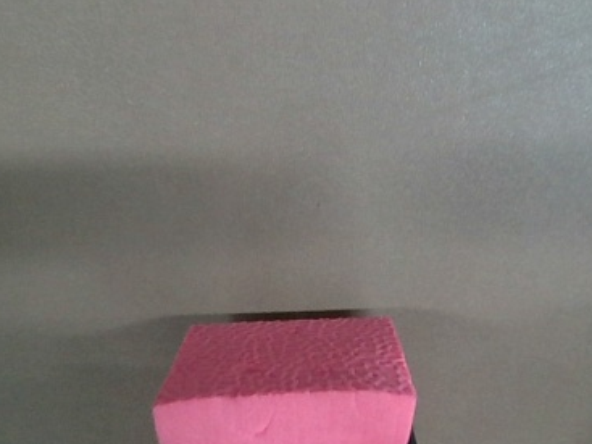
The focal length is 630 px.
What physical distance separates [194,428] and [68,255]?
0.317 ft

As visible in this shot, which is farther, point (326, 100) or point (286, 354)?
point (326, 100)

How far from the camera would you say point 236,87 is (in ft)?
0.634

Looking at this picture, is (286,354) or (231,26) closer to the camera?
(286,354)

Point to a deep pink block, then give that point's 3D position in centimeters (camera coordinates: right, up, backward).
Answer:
[283, 399], at (-0.2, -3.6, -12.6)

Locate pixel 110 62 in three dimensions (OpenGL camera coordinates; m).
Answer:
(-0.056, 0.049, -0.194)

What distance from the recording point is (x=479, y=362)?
20.4cm

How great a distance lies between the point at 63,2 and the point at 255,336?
0.385 feet

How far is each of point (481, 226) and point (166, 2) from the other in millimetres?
120

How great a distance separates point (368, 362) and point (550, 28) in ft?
0.394

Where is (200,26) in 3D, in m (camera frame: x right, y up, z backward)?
(-0.029, 0.059, -0.191)

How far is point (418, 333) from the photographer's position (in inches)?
8.00

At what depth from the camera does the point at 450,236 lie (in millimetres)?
198

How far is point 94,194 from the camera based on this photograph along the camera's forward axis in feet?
0.656

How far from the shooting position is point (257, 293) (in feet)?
0.662

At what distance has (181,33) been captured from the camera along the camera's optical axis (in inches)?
7.55

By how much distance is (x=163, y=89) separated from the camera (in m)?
0.194
